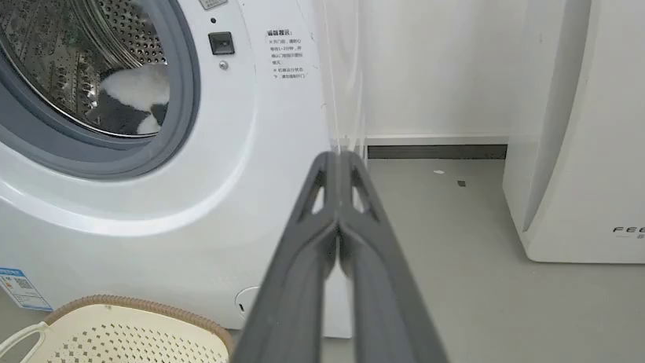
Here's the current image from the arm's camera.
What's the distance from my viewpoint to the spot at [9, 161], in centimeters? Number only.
51.9

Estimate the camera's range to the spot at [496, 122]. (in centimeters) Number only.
89.6

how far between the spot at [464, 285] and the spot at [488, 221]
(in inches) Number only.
7.1

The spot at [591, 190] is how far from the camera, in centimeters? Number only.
56.4

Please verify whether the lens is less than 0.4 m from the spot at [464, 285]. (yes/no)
no

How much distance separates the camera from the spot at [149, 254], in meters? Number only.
0.553

